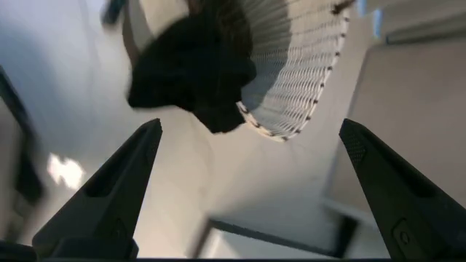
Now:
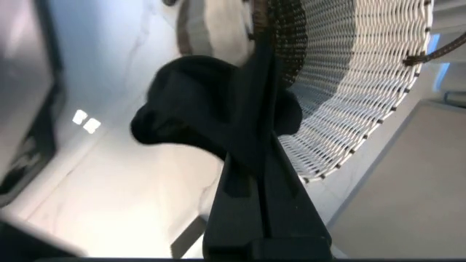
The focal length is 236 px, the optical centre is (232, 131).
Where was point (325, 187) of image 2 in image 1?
[311, 152]
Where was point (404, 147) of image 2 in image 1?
[367, 94]
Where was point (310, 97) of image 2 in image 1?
[268, 69]
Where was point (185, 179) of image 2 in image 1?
[180, 187]
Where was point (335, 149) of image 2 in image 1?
[301, 105]
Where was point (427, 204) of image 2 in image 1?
[401, 136]
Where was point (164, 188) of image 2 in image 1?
[164, 201]
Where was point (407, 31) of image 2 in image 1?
out of view
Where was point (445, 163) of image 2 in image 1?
[404, 95]
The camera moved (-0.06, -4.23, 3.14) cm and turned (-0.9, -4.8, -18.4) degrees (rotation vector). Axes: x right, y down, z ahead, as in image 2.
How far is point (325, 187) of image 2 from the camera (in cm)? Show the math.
In image 1: (311, 152)
Lens distortion: small
Without the rotation = (311, 152) rotated by (0.9, 4.8, 18.4) degrees = (323, 177)
Shift in y = 177 - 187 = -10 px
Pixels from centre = 177 - 131 = 46 px
Depth = (focal length × move down - pixels from centre × move ahead) / shift = (236 × (-4.23) - 46 × 3.14) / (-10) = (-998.28 - 144.44) / (-10) = -1142.72 / (-10) = 114.3 cm
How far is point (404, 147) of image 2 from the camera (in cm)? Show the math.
In image 1: (367, 94)
Lens distortion: small
Without the rotation = (367, 94) rotated by (0.9, 4.8, 18.4) degrees = (400, 138)
Shift in y = 138 - 147 = -9 px, too small to triangulate
Depth ≈ 115.0 cm
